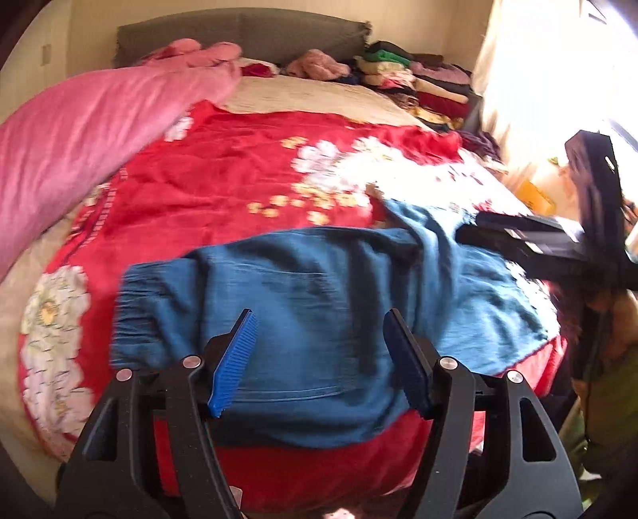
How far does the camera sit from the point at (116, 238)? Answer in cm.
The camera is 22.6 centimeters from the point at (116, 238).

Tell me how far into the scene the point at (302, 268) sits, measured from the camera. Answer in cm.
It's 21.0 centimeters away.

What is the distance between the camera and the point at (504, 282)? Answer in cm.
Approximately 26.8 centimeters.

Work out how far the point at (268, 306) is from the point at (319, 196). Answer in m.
Best guess: 0.182 meters.

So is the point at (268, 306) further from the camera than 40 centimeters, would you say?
no

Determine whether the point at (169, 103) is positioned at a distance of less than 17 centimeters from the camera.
no

